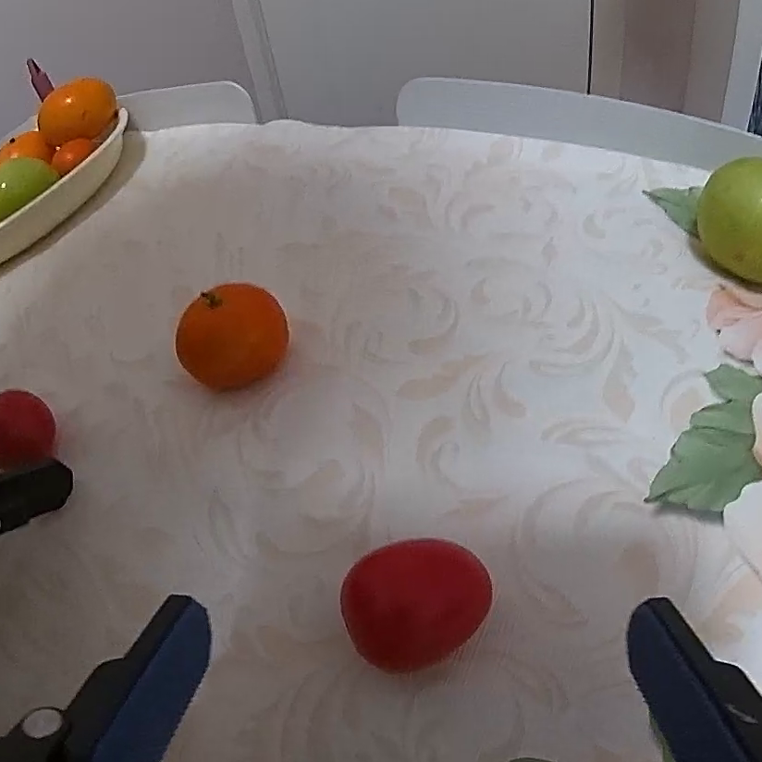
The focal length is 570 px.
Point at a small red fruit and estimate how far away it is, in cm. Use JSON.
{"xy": [415, 598], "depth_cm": 11.7}
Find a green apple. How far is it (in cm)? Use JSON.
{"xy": [20, 181], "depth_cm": 24.1}
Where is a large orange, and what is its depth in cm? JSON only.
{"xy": [230, 331], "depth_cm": 16.9}
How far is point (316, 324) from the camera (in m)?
0.200
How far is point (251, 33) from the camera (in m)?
1.022
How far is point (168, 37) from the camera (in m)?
0.858
